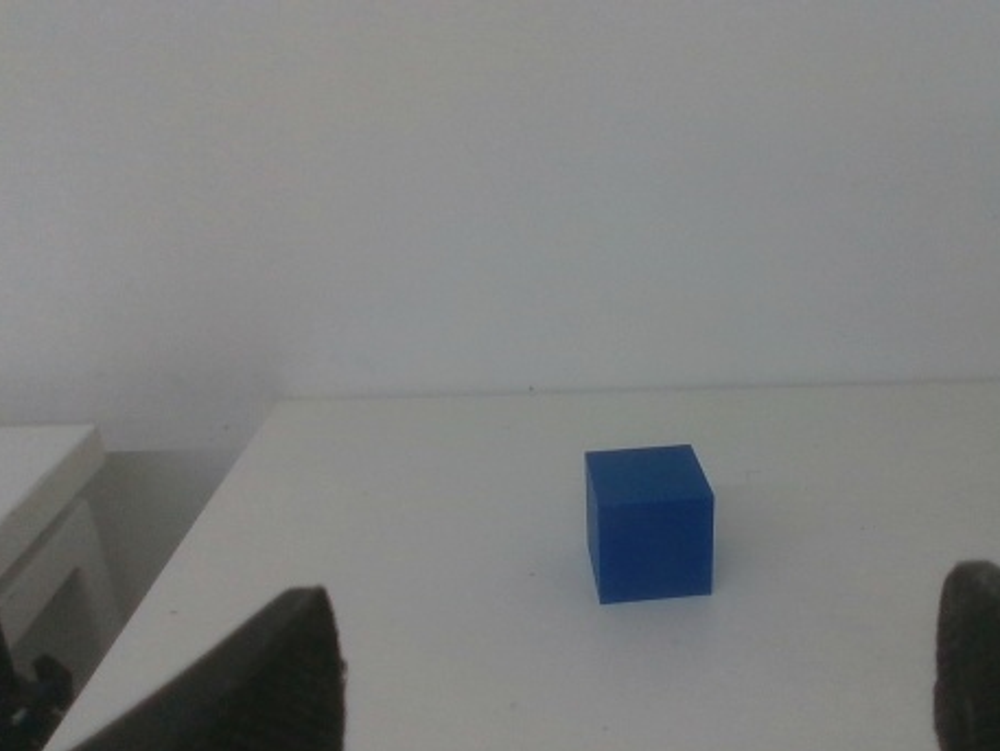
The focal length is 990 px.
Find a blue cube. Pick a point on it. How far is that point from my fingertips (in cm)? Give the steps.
Where the fingertips would meet: pixel (647, 653), depth ≈ 11.9 cm
Blue cube: pixel (646, 482), depth ≈ 45.3 cm
Ahead = object depth − fingertip depth = 45.3 − 11.9 = 33.4 cm
Right of the fingertips ≈ 1.1 cm
Down from the fingertips ≈ 0.9 cm
Distance = √(ahead² + right² + down²) = √(33.4² + 1.1² + 0.9²) = 33.4 cm
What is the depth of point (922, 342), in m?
0.656
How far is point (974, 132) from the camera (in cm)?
60.0
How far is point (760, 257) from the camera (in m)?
0.629
